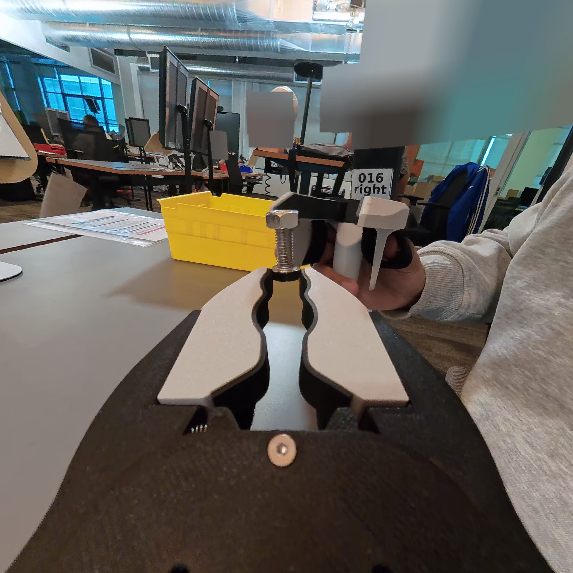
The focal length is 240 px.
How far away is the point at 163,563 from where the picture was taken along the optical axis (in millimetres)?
37

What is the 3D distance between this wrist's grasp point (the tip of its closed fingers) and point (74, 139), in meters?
3.904

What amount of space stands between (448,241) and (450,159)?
5987mm

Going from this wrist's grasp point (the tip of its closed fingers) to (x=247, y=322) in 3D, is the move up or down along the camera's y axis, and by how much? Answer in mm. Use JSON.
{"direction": "down", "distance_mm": 23}

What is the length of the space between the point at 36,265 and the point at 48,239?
0.140m

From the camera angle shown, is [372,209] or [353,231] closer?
[372,209]

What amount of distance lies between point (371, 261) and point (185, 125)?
1217mm

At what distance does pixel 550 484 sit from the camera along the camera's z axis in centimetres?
12.5

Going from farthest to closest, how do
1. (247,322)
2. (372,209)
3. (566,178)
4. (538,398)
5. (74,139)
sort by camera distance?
(74,139) > (566,178) > (538,398) > (372,209) > (247,322)

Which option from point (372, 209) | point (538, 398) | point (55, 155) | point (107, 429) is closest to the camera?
point (107, 429)

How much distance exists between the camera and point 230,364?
73mm

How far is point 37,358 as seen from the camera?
0.691 ft

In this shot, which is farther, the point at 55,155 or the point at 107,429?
the point at 55,155

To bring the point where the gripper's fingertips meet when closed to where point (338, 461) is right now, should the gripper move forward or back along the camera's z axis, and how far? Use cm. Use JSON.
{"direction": "back", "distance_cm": 9.6}

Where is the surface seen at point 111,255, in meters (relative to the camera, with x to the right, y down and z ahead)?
(-0.308, -0.054, 0.423)

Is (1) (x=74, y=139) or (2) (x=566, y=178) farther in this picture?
(1) (x=74, y=139)

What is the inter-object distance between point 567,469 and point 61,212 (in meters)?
3.029

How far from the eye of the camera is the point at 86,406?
7.00 inches

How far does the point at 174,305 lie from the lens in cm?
31.0

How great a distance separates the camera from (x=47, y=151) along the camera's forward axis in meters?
3.191

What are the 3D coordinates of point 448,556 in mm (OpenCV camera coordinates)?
(25, 42, 38)

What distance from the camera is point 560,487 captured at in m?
0.122

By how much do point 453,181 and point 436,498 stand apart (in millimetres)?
2497

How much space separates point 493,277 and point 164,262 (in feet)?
1.598

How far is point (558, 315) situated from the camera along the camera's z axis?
164mm

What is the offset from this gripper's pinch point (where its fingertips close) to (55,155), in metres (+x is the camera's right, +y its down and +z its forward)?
(-2.887, -1.634, 2.860)

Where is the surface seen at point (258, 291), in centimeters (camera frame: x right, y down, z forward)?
(-1.2, 0.2, 10.6)
